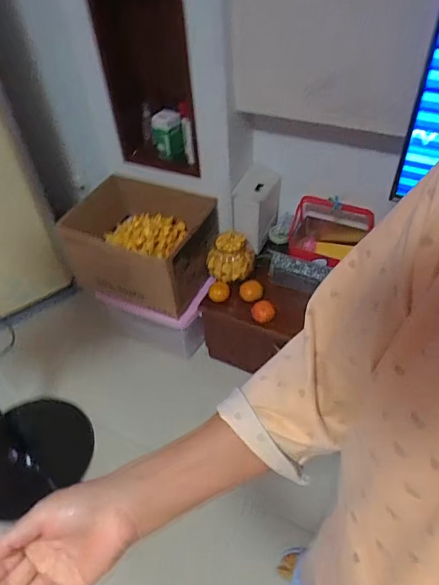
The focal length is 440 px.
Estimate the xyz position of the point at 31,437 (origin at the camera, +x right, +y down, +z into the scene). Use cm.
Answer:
(-57.9, 44.7, 134.7)

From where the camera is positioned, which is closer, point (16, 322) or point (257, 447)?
point (257, 447)

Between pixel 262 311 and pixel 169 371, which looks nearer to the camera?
pixel 262 311

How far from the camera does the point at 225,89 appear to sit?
115.3 cm

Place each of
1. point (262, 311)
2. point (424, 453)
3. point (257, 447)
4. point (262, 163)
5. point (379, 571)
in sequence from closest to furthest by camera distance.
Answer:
point (424, 453) < point (379, 571) < point (257, 447) < point (262, 311) < point (262, 163)

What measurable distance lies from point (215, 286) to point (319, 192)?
58.1cm

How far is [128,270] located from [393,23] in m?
0.906

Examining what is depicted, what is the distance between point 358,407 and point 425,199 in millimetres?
150

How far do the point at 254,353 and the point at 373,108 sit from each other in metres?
0.792

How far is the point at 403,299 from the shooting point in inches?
10.03

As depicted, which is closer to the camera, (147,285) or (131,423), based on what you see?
(147,285)

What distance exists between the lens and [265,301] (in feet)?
4.296

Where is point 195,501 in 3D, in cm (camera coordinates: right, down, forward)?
(-1.9, 17.1, 35.7)

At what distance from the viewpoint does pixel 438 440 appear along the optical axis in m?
0.229

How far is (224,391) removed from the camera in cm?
158.6

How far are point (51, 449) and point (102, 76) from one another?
1168 millimetres

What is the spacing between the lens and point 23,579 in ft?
1.131

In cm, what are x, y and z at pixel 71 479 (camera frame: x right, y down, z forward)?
(-46.7, 58.9, 137.5)

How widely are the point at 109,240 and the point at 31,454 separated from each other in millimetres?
722

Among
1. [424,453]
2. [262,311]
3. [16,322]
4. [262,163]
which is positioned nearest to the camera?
[424,453]

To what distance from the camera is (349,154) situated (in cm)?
147.6

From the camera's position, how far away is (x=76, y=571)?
343 millimetres

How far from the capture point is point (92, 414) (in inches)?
59.76
